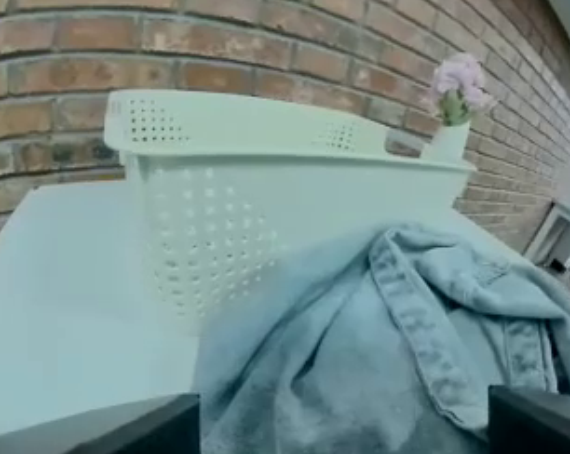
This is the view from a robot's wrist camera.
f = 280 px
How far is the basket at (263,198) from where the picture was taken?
0.165 metres
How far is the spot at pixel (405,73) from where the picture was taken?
0.546 metres
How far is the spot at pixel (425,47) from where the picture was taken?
0.526 metres
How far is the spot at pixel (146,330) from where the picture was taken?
0.196 metres
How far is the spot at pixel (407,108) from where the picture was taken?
0.594 metres
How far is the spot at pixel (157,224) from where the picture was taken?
0.147 metres
